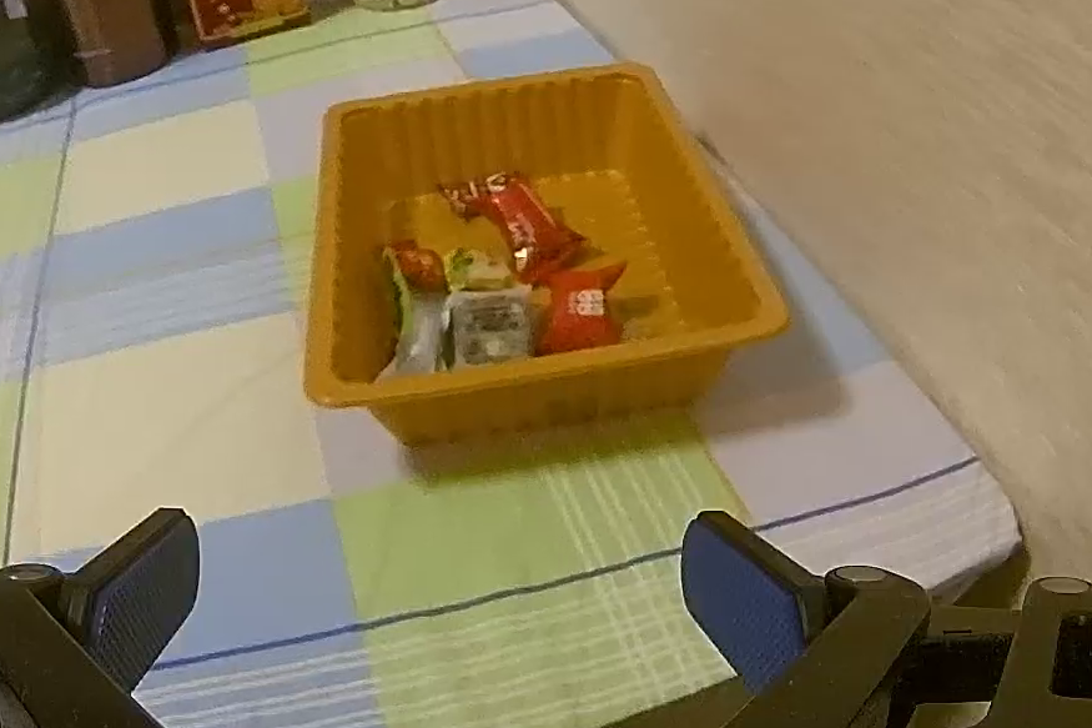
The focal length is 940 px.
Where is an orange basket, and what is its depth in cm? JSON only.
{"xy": [599, 137], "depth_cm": 61.3}
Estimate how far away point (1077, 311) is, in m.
0.318
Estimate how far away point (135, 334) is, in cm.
55.9
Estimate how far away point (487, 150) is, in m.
0.614
